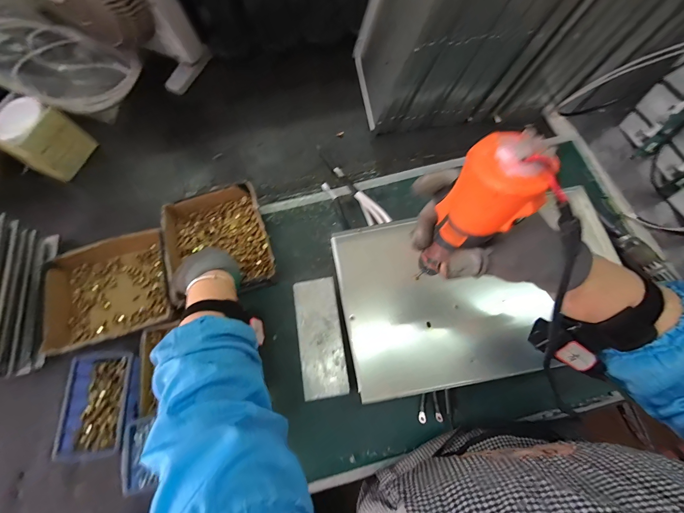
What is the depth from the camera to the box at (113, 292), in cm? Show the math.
Edges: (43, 308), (165, 272)
True span across the view ≈ 22.4 cm
Apparent span = √((165 − 43)² + (308 − 272)²) = 127 px
Focal length ≈ 310 px
Distance = focal length × true span / apparent span = 310 × 22.4 / 127 = 54.7 cm
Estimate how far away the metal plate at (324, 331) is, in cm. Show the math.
Edges: (311, 280), (328, 397)
True span across the view ≈ 16.4 cm
Apparent span = √((328 − 311)² + (397 − 280)²) = 118 px
Distance = focal length × true span / apparent span = 310 × 16.4 / 118 = 43.1 cm
